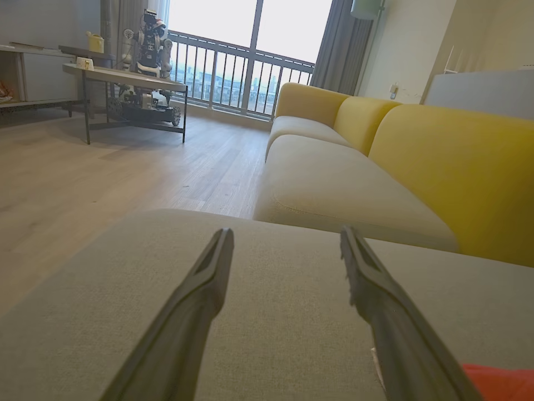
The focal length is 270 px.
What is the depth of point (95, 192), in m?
1.234
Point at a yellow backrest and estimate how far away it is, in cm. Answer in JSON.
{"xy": [520, 180], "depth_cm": 66.2}
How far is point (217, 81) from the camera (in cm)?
370.5
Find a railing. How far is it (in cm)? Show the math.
Location: (209, 67)
Endpoints: (227, 109), (242, 46)
Apparent size = √((242 − 227)² + (109 − 46)²) = 65 px
Actual size ≈ 83.3 cm
Depth = focal length × actual size / apparent size = 270 × 83.3 / 65 = 346.0 cm
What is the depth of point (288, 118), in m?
2.444
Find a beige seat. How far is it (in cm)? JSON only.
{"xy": [362, 199], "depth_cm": 78.2}
